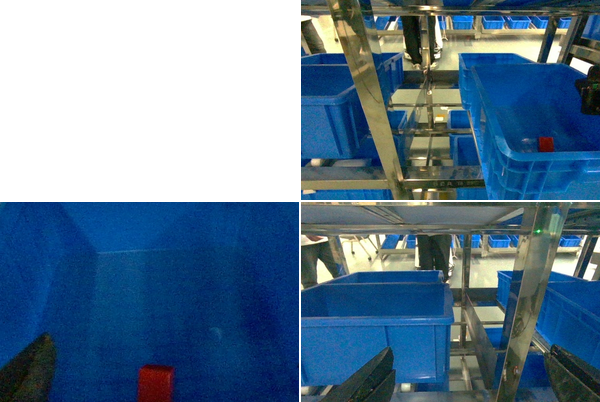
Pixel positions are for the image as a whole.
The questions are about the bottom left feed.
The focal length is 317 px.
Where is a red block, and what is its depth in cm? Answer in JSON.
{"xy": [156, 396], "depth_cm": 28.0}
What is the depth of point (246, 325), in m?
0.41
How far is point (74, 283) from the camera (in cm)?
47.3
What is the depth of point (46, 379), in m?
0.09
